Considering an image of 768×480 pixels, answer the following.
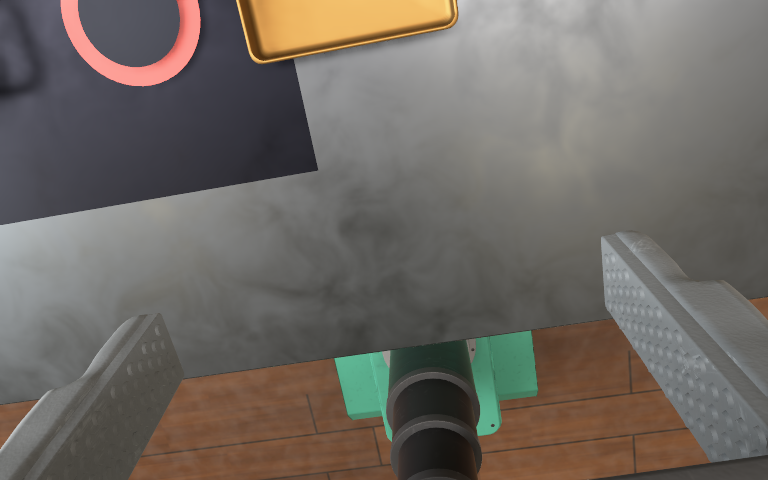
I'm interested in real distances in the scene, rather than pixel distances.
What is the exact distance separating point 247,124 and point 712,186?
15.42 inches

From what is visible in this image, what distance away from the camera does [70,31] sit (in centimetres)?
47.2

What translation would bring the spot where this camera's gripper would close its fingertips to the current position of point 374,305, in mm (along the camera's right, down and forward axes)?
(-8, 43, 395)

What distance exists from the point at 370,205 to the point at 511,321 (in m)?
0.169

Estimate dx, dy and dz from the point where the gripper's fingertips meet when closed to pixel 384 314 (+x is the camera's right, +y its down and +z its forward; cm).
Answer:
(0.1, 5.1, 39.8)

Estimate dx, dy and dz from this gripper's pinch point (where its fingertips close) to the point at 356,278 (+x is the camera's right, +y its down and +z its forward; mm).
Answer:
(-24, 17, 386)

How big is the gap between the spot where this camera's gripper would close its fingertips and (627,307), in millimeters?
58

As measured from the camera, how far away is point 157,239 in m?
0.533

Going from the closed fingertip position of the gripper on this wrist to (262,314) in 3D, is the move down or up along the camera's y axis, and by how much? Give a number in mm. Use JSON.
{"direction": "down", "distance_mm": 52}

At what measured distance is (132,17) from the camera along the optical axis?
463 mm

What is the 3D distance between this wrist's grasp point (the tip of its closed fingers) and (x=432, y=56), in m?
0.360

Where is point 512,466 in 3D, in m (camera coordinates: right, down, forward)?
(0.354, 0.625, 1.640)

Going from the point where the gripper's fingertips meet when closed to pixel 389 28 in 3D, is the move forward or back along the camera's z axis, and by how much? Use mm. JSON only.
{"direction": "forward", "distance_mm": 310}

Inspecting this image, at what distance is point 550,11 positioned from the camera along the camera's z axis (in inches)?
17.97

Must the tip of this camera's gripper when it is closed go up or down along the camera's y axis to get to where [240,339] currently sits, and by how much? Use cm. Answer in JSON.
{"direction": "down", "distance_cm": 7.7}

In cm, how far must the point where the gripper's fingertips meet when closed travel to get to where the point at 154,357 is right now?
5.7

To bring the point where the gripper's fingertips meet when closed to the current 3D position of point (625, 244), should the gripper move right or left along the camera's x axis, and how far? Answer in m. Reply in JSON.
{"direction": "right", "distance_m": 0.056}

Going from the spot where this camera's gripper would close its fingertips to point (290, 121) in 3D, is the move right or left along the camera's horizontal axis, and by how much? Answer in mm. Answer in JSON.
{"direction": "left", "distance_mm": 77}

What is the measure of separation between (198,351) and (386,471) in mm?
1232

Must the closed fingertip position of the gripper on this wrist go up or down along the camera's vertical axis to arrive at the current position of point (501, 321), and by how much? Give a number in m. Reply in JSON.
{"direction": "down", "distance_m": 0.057}
